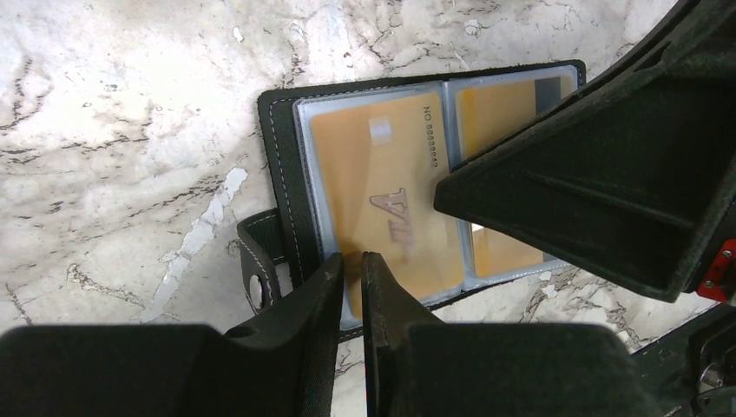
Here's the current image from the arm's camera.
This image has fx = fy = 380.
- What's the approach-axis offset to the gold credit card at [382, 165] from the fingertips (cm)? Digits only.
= 2.8
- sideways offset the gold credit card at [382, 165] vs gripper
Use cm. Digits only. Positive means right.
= 1.2
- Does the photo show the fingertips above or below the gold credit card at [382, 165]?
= below
